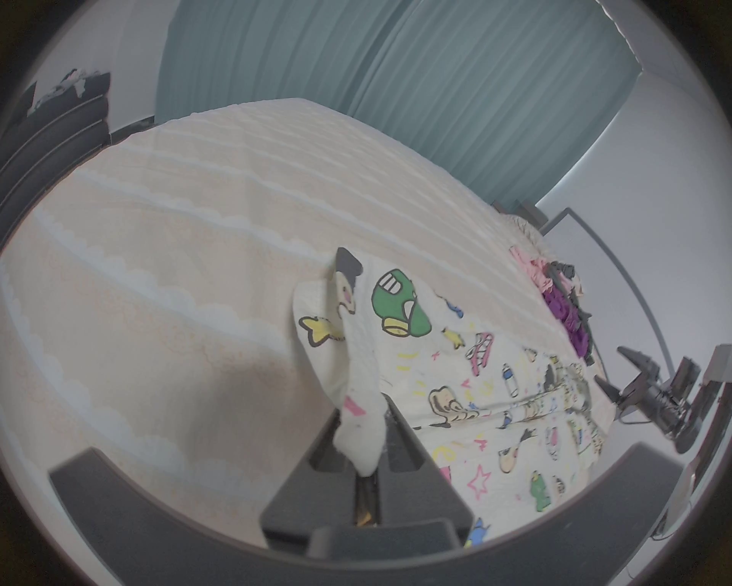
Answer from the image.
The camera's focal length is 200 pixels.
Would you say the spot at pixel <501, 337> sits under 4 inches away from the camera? No.
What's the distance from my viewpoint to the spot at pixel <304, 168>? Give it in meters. Its depth is about 0.240 meters.
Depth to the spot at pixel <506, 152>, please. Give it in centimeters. Roughly 111.3 centimeters from the viewpoint.
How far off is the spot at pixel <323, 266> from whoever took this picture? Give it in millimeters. Roughly 153 millimeters.
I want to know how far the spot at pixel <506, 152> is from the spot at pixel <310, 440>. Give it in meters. About 1.910 meters, straight-line.
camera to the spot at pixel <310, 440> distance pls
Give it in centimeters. Somewhere near 8.4 centimeters.
